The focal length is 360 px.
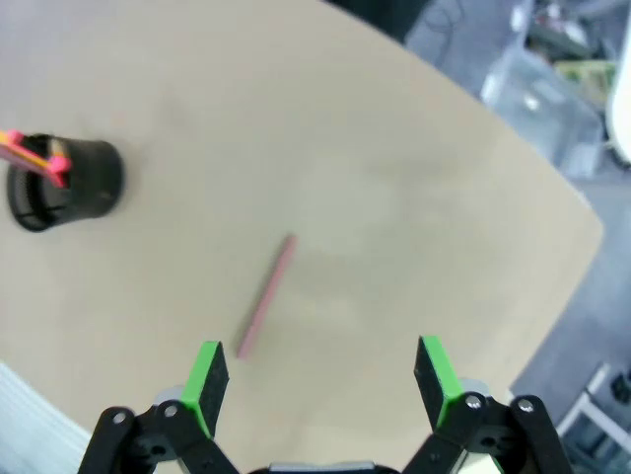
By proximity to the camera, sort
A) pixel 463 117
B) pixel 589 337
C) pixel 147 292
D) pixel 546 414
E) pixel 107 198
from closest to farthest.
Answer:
1. pixel 546 414
2. pixel 107 198
3. pixel 463 117
4. pixel 147 292
5. pixel 589 337

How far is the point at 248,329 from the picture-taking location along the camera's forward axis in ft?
1.15

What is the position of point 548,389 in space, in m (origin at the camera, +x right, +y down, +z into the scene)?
(1.226, 0.752, 1.491)

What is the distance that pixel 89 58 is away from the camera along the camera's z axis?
11.84 inches

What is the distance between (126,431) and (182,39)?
35.2 cm

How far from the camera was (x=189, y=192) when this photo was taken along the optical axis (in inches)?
13.00

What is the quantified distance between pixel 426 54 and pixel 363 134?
1078 millimetres

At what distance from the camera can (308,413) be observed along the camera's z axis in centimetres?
37.8

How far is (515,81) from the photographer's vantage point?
3.880 feet

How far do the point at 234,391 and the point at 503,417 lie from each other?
13.21 inches

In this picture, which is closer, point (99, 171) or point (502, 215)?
point (99, 171)

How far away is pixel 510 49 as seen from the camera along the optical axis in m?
1.08

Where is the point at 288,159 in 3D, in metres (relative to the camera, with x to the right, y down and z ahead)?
(-0.025, -0.081, 0.328)

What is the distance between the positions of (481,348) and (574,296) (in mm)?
1478

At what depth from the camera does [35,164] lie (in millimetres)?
218

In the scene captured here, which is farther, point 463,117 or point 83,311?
point 83,311

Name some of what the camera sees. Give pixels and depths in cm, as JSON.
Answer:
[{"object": "holder", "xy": [64, 183], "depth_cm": 23.4}, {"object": "maroon pen", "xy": [266, 294], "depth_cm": 34.5}]

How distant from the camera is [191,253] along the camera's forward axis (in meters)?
0.34
